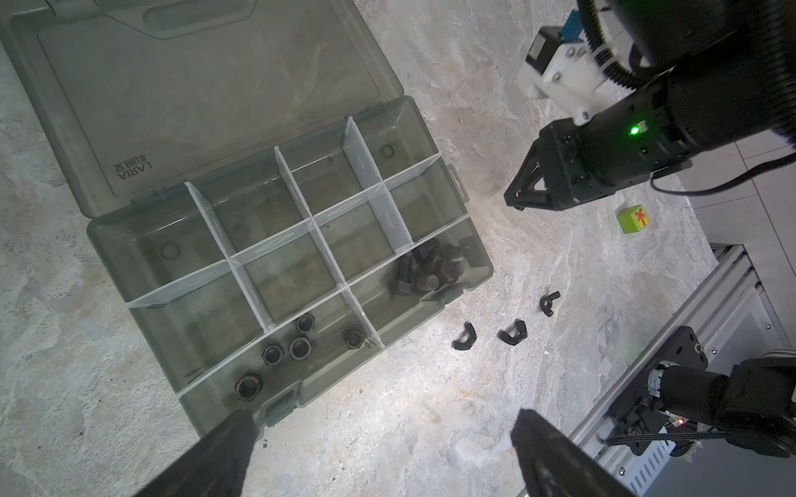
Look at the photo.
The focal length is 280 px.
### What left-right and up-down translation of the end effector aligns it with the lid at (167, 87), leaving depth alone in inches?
left by 8.2 in / up by 4.2 in

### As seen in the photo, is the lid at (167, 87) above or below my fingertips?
above

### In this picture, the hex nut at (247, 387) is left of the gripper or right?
left

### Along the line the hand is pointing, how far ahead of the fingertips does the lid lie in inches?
9.6 in

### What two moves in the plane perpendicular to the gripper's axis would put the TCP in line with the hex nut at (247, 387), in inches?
left by 5.1 in / down by 5.0 in

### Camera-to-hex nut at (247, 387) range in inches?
10.2 in

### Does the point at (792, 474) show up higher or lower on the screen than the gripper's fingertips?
lower

